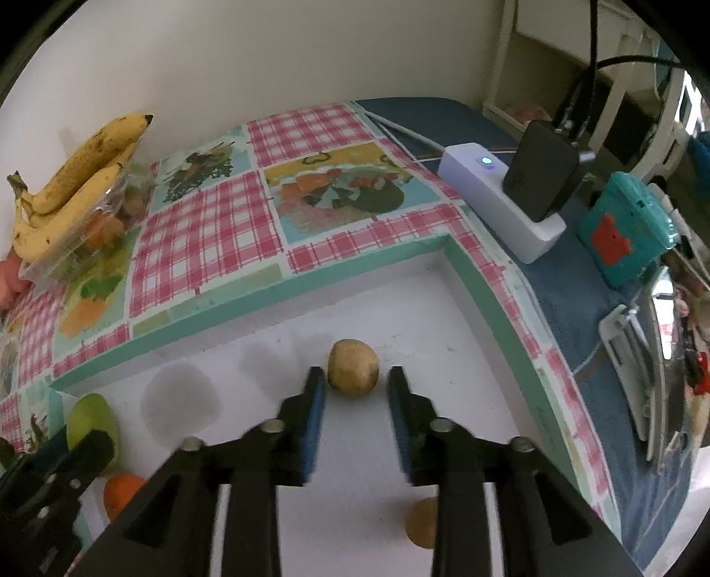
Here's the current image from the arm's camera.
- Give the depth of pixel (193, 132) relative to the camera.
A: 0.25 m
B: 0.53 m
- A
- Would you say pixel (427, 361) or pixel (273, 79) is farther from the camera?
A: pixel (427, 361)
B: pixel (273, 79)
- B
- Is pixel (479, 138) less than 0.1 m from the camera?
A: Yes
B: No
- B
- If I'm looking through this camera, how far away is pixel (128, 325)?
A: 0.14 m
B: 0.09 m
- A
